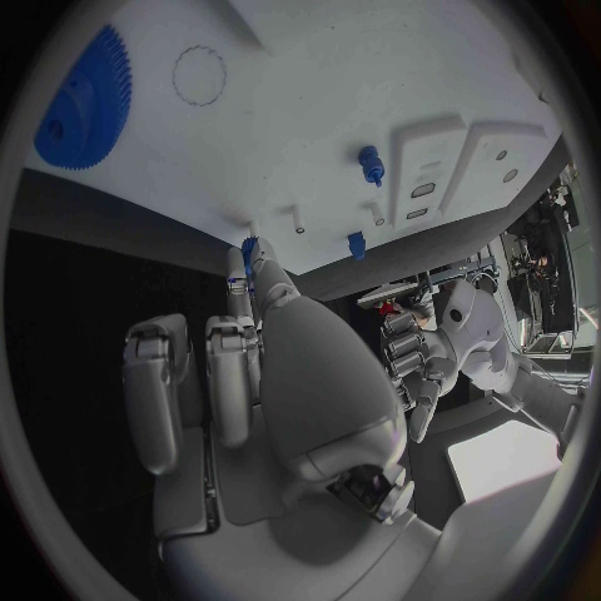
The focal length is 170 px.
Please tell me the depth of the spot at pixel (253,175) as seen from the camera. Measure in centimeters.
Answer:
about 10 cm
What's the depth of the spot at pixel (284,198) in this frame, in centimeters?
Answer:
about 12 cm
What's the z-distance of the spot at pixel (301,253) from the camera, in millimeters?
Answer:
about 220 mm
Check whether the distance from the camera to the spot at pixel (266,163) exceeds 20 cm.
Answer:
no
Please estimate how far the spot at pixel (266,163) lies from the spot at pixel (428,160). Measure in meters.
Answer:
about 0.12 m
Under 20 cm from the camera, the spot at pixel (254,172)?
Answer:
yes
